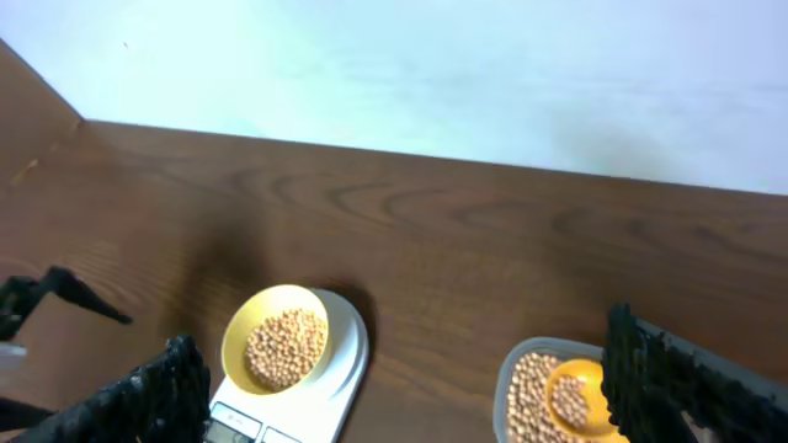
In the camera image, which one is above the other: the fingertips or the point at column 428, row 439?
The fingertips.
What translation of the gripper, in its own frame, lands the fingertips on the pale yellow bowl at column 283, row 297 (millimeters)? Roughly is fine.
Left by 123 millimetres, down by 197 millimetres, forward by 302 millimetres.
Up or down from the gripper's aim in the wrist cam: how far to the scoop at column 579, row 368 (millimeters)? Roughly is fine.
Down by 203 millimetres.
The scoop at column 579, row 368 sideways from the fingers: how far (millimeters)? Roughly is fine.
Right by 171 millimetres.
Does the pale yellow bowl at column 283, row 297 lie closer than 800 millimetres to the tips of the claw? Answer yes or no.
Yes.
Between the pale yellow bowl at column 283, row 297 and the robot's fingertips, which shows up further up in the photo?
The pale yellow bowl at column 283, row 297.
